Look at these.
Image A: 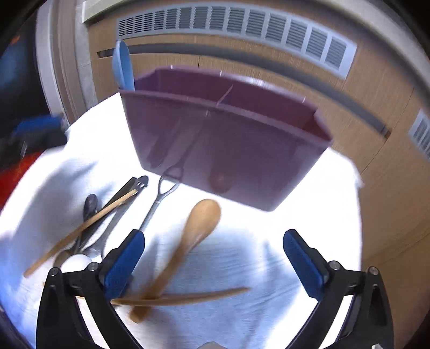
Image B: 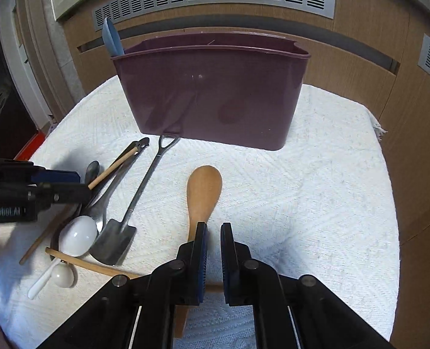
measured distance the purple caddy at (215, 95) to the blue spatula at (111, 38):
121 mm
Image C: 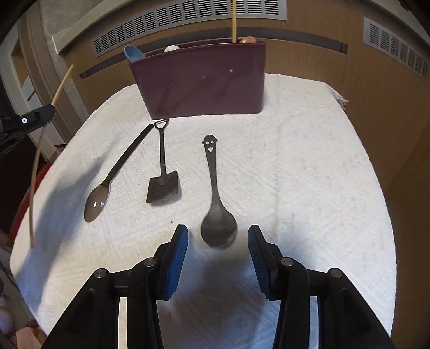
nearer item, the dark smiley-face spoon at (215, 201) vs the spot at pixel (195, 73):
the dark smiley-face spoon at (215, 201)
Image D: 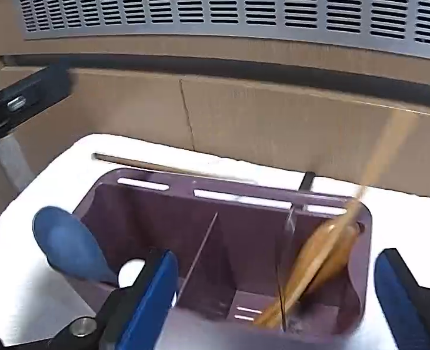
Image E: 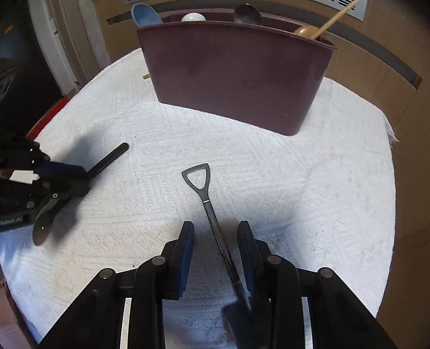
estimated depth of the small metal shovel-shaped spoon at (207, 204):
136 mm
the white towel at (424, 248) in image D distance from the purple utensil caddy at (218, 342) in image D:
207 mm
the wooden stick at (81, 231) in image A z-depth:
126 mm
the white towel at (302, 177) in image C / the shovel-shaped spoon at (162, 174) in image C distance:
141 mm
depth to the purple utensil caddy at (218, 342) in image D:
189 mm
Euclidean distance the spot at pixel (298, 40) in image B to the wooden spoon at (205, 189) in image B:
311 mm
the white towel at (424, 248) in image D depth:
280 mm
